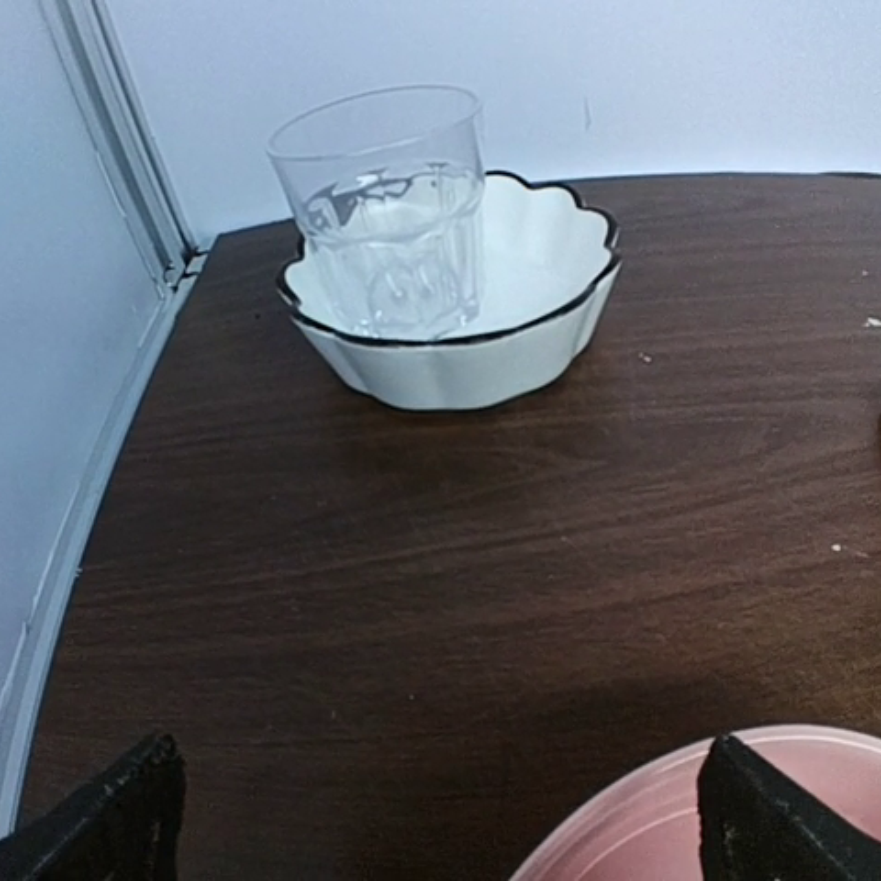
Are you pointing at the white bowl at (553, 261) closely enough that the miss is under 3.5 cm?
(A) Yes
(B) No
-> B
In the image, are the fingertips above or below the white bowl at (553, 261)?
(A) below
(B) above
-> A
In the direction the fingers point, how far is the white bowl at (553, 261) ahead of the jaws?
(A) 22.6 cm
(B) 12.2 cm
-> A
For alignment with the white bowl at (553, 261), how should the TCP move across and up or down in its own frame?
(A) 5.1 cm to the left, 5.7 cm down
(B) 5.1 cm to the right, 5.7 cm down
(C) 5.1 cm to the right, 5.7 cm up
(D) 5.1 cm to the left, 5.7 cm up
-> C
